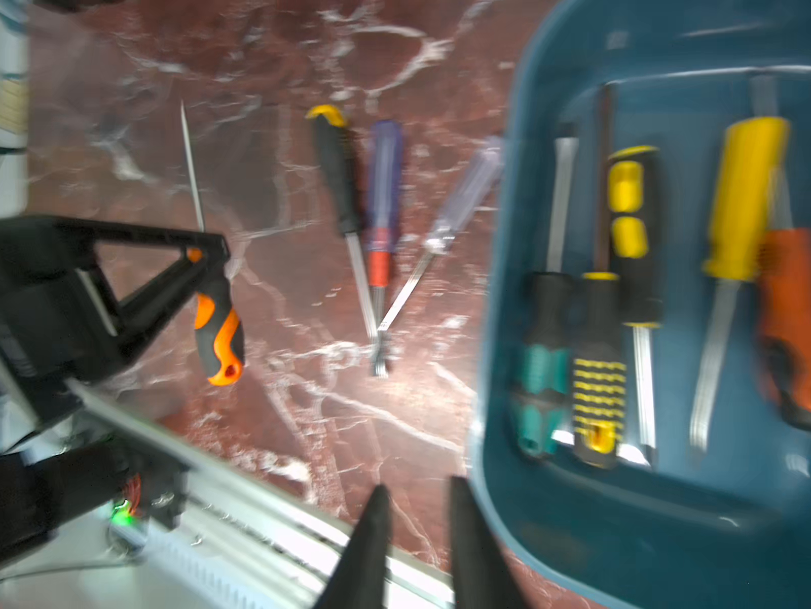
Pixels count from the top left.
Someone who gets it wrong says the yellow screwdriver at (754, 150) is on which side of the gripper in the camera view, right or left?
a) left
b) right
a
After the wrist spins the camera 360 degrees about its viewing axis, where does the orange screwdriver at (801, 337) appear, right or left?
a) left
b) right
b
